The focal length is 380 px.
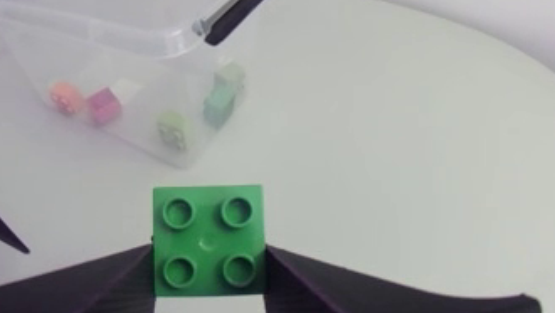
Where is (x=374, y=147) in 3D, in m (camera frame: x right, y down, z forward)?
(0.106, -0.010, 0.411)

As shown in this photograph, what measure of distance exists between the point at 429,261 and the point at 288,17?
1.329ft

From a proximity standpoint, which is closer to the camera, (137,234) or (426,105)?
(137,234)

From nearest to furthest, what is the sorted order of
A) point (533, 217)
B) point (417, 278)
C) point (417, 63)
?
1. point (417, 278)
2. point (533, 217)
3. point (417, 63)

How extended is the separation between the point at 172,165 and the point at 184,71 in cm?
13.6

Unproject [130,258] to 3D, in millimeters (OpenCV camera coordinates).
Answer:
(-35, 25, 86)

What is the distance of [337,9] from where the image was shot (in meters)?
0.590

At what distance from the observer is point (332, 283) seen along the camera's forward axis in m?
0.071

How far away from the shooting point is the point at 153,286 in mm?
100

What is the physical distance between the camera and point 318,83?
46.9 cm

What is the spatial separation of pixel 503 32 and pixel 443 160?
0.382 metres

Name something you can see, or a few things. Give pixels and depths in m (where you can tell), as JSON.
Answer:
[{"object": "container", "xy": [79, 47]}, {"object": "green brick", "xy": [207, 239], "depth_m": 0.107}]

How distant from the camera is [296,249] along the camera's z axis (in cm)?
33.1

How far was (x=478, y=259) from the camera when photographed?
33.3cm

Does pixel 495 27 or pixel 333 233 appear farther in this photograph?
pixel 495 27

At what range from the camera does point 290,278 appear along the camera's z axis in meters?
0.082

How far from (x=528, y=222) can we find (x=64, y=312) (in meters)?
0.450

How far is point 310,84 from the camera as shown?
46.6 cm
